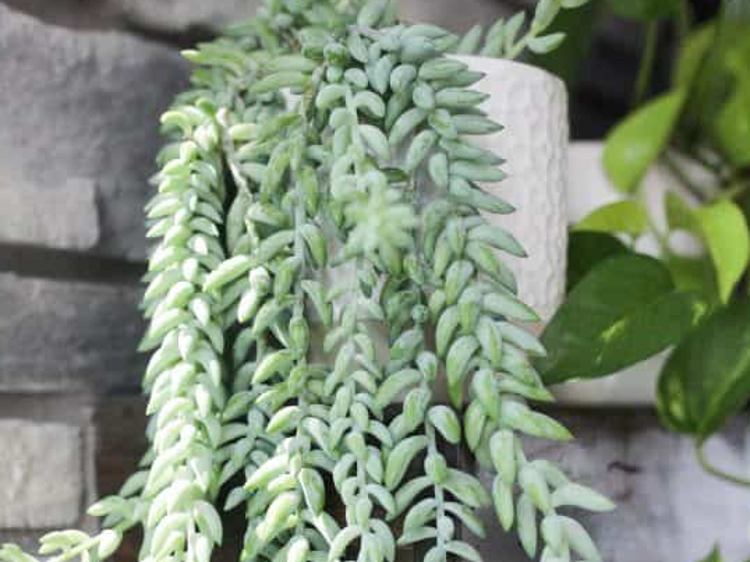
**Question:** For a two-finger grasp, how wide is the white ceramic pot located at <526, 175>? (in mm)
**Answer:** 110 mm

